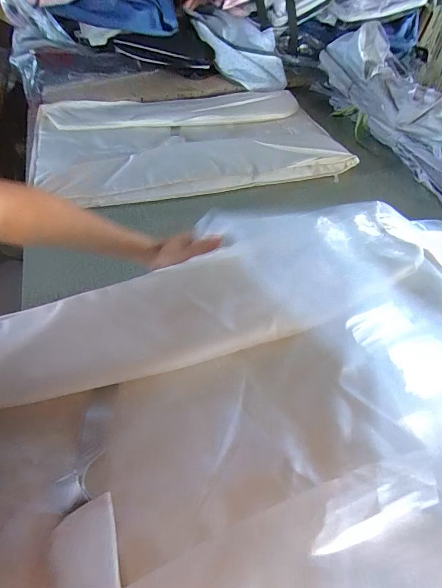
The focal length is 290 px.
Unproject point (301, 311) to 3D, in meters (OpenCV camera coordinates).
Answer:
(0.080, 0.018, 0.292)

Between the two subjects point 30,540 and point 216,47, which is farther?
point 216,47

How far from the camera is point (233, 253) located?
359mm

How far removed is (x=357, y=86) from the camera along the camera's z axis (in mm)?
869

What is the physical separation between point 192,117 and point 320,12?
539mm

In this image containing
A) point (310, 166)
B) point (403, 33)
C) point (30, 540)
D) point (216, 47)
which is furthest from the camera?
point (403, 33)

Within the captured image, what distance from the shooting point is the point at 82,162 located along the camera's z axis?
667mm

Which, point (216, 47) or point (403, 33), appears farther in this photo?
point (403, 33)

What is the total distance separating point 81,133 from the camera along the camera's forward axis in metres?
0.737

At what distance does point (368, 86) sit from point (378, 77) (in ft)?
0.103

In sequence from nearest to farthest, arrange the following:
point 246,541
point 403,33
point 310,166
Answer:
1. point 246,541
2. point 310,166
3. point 403,33

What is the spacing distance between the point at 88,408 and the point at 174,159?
57.4 centimetres

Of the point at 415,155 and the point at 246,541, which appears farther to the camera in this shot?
the point at 415,155

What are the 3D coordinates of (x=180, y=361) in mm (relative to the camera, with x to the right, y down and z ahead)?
(-39, 66, 284)

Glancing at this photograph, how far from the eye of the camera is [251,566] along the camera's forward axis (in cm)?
16.3

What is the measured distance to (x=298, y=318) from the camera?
29.0 cm

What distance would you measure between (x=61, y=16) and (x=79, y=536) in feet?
3.791

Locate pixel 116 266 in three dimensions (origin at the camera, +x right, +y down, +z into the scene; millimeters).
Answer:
(-181, -49, 511)

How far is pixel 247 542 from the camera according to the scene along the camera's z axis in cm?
17.1

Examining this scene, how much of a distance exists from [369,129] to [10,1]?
114.6 centimetres

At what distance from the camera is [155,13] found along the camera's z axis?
0.768 meters

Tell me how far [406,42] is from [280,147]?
2.625ft

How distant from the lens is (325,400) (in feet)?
0.862
